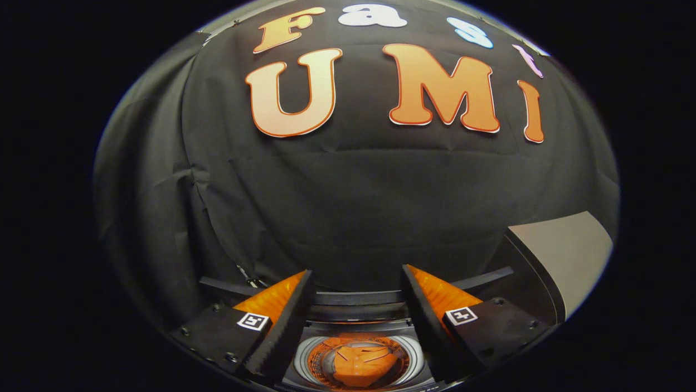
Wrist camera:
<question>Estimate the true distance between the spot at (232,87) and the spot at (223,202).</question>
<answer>508 mm.</answer>
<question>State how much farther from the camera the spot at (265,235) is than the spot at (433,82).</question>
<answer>297 mm.</answer>
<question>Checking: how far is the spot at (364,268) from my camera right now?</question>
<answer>666 mm.</answer>
